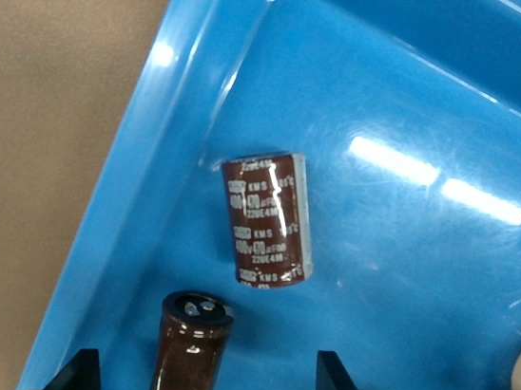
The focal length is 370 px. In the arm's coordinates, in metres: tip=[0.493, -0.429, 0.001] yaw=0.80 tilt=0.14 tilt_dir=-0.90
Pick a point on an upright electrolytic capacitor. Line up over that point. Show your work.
Upright electrolytic capacitor: pixel (187, 379)
Going straight down, the gripper lands at: (208, 370)
Gap right in the image ≈ -0.006 m
Gap up in the image ≈ 0.010 m (as if seen from straight overhead; perspective puts the point's pixel below the landing spot)
Image right, in the arm's axes = (cos(yaw), sin(yaw)) = (cos(0.80), sin(0.80)) = (0.697, 0.717)
Image up, in the arm's axes = (-sin(yaw), cos(yaw)) = (-0.717, 0.697)
Move = gap right × image right + gap up × image up = -0.006 × (0.697, 0.717) + 0.010 × (-0.717, 0.697) = (-0.011, 0.003) m
Target = tip + move = (0.493, -0.429) + (-0.011, 0.003) = (0.482, -0.426) m
Distance to move = √((-0.011)² + 0.003²) = 0.011 m
Lined up before moving (within 0.02 m)? 0.011 < 0.02, so yes
